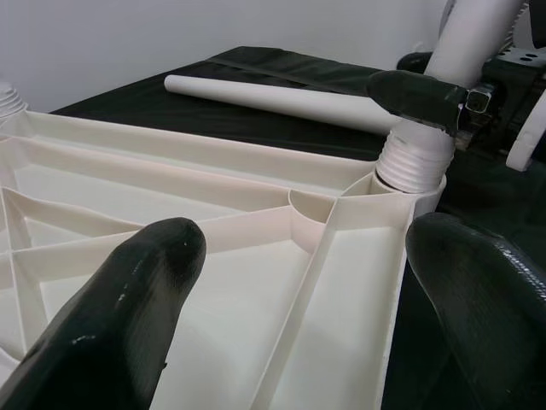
Camera-to-surface at x=220, y=382 range?
Answer:
15.7 cm.
Tell me how far into the scene the surface at x=188, y=240 sits, measured from the camera.
Answer:
8.7 cm.
farther from camera: the surface at x=236, y=386 or the surface at x=519, y=207?
Answer:
The surface at x=519, y=207.
Okay, the surface at x=219, y=209 versus the surface at x=293, y=351: which one's closer to the camera?
Answer:
The surface at x=293, y=351.
Depth to the surface at x=304, y=79, please.
Answer:
50.3 cm.
